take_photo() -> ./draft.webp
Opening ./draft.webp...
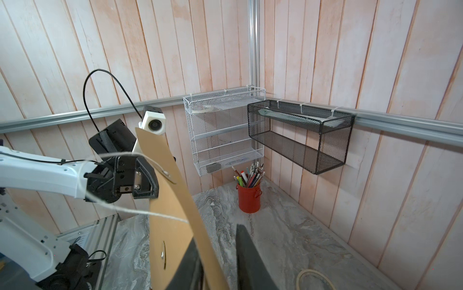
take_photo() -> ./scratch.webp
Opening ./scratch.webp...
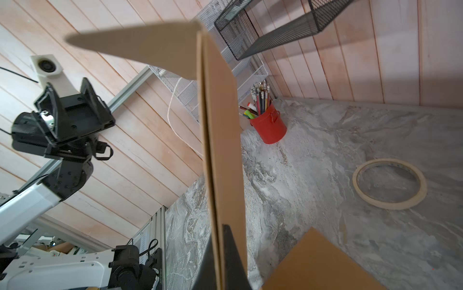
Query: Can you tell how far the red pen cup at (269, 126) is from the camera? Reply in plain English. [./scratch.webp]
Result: Maybe 53.0 cm.
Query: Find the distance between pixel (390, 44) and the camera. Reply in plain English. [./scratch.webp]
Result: Looks like 33.7 cm.
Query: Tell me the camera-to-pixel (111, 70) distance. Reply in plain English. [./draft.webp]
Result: That's 59.2 cm.
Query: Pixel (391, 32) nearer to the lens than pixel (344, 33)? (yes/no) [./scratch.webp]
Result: Yes
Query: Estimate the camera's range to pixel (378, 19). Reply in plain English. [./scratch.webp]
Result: Pixel (378, 19) sits about 32.5 cm away.
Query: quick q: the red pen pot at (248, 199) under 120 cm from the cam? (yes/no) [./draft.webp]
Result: Yes
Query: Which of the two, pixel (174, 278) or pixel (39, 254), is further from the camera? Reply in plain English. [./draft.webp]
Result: Pixel (39, 254) is the farther one.
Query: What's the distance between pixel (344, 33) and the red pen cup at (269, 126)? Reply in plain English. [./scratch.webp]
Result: Just about 27.9 cm.
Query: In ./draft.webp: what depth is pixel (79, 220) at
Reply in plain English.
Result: Around 68.9 cm.
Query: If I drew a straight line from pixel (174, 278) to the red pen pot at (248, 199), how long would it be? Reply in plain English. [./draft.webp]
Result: They're about 61.2 cm apart.
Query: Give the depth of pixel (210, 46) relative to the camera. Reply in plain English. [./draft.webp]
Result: Estimated at 69.5 cm.
